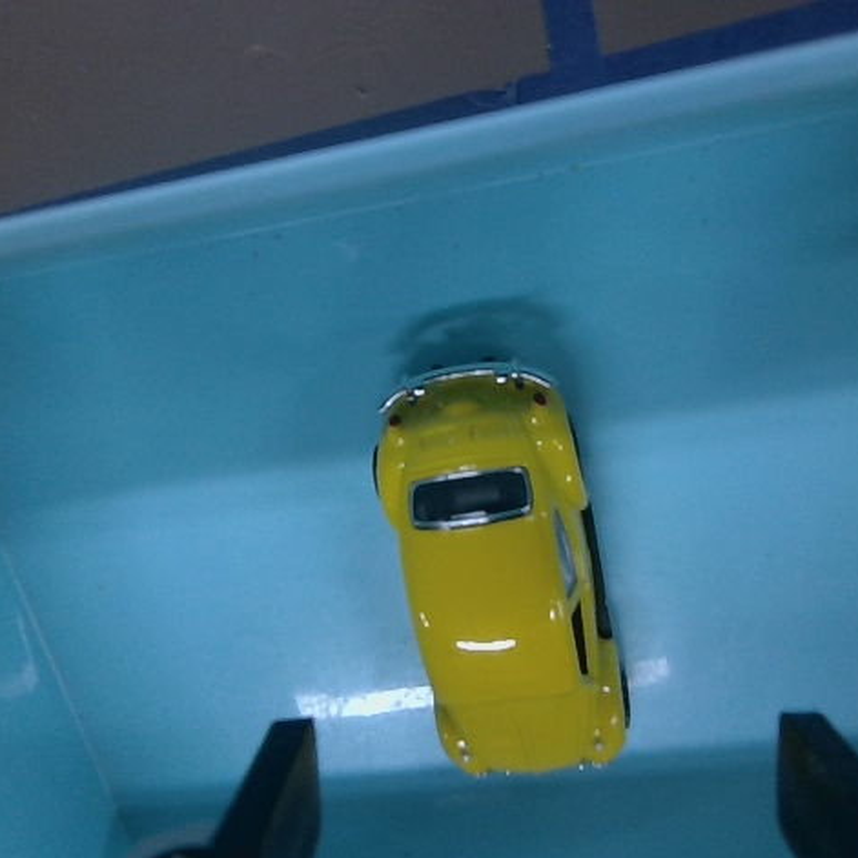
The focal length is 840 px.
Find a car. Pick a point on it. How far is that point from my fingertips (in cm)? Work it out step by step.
Where the fingertips would meet: at (545, 748), depth ≈ 16.0 cm
Car: at (480, 481), depth ≈ 16.7 cm
Forward = object depth − fingertip depth = 16.7 − 16.0 = 0.7 cm
Right of the fingertips ≈ -1.2 cm
Down from the fingertips ≈ -5.0 cm
Total distance = √(forward² + right² + down²) = √(0.7² + (-1.2)² + (-5.0)²) = 5.2 cm
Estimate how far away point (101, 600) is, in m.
0.23
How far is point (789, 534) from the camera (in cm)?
20.1
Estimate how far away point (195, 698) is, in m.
0.24
